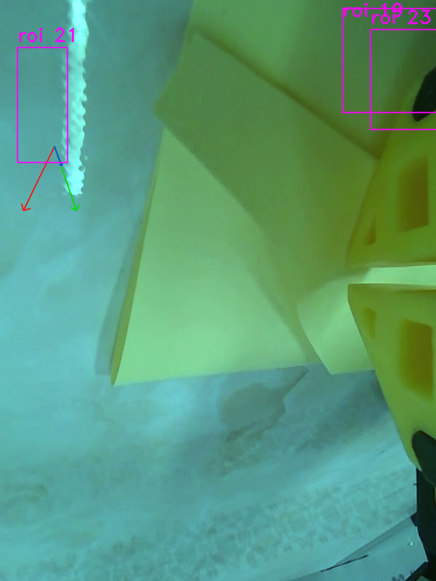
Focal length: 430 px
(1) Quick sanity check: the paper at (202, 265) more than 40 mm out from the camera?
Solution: yes
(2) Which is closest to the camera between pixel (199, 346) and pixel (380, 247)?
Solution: pixel (380, 247)
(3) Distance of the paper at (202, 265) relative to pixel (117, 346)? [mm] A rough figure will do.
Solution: 30 mm
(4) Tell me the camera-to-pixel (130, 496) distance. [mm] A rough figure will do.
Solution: 172 mm
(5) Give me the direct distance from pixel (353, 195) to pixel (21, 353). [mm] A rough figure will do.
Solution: 77 mm
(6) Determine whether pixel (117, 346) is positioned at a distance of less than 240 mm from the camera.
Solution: yes
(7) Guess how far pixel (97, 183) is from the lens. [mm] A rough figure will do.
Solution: 68 mm
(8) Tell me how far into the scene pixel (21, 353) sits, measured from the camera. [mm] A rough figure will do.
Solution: 92 mm
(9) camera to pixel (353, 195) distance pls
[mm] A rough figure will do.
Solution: 84 mm
